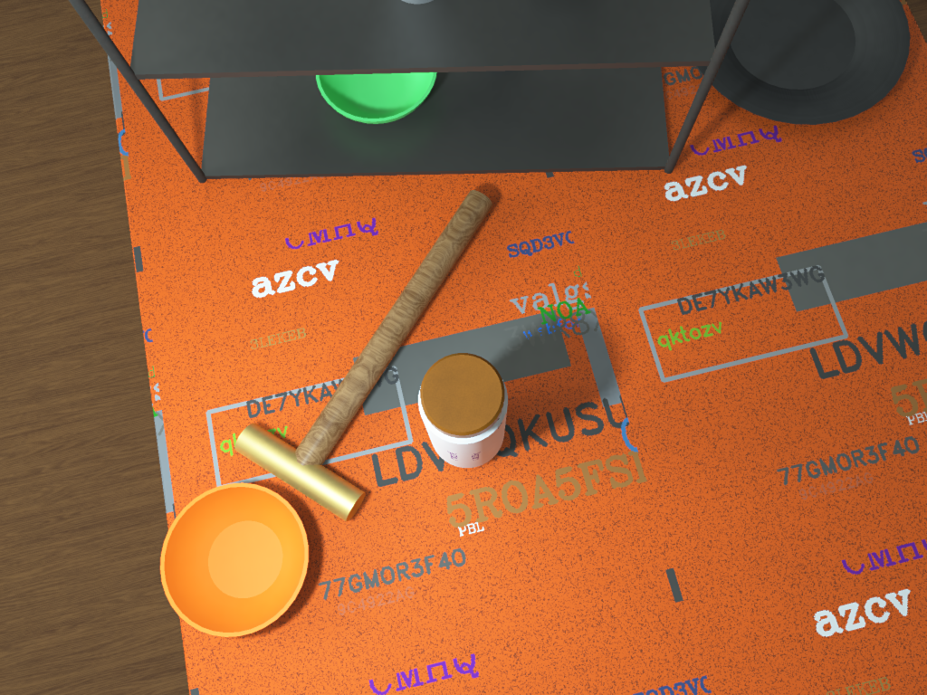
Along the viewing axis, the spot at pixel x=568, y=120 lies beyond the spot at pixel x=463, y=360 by 206 mm.
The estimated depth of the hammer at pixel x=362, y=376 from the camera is 656 mm.
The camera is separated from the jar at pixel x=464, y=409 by 525 mm.
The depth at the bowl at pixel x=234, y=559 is 638 mm.
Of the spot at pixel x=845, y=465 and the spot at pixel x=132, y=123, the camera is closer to the spot at pixel x=845, y=465.
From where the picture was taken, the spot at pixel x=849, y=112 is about 724 mm away.
